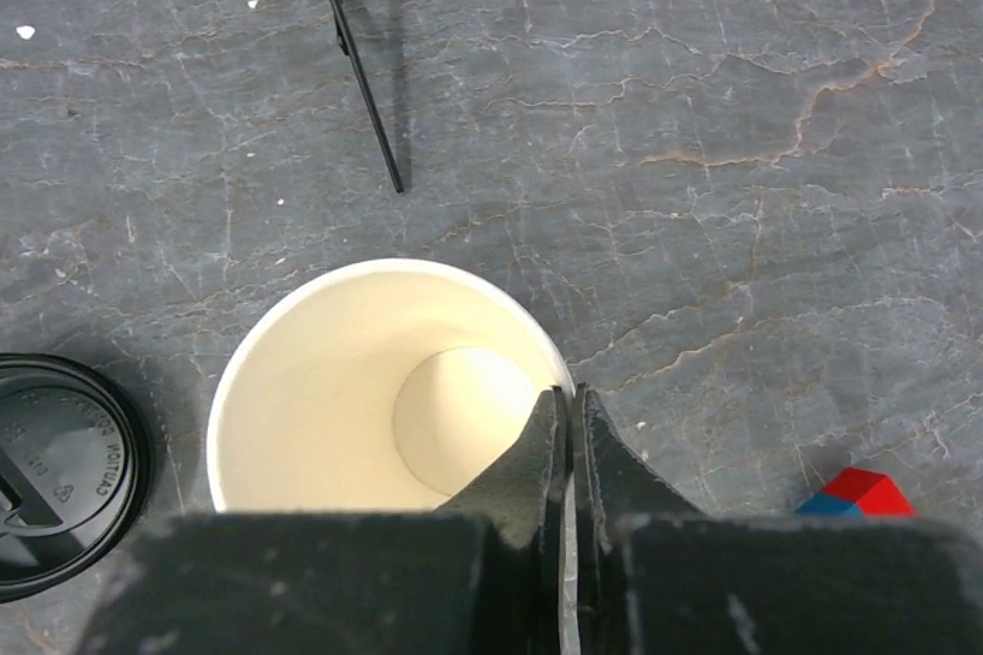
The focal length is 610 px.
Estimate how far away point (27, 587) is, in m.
0.232
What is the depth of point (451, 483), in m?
0.210
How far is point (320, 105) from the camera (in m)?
0.284
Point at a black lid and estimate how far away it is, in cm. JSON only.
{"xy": [67, 449], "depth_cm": 24.3}
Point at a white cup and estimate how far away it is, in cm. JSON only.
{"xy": [388, 375], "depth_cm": 19.6}
